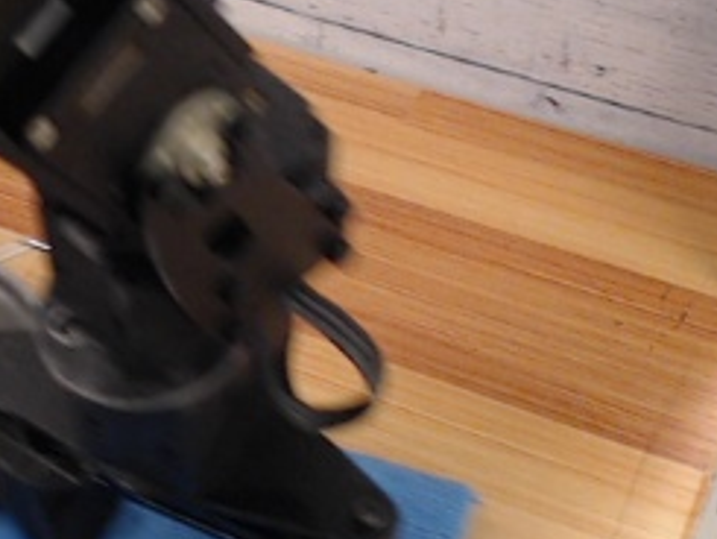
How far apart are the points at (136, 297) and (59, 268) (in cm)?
2.8
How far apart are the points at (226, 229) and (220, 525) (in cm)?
9.5
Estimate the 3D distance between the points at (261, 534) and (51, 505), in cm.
5.1
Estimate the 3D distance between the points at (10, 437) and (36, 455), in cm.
0.7
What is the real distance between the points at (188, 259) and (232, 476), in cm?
8.9
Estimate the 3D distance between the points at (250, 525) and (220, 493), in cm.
0.9
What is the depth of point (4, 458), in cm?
38.1
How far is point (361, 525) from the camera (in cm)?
34.7
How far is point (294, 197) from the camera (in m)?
0.29
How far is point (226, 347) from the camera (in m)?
0.31
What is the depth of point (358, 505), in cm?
35.0
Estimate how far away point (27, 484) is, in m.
0.38
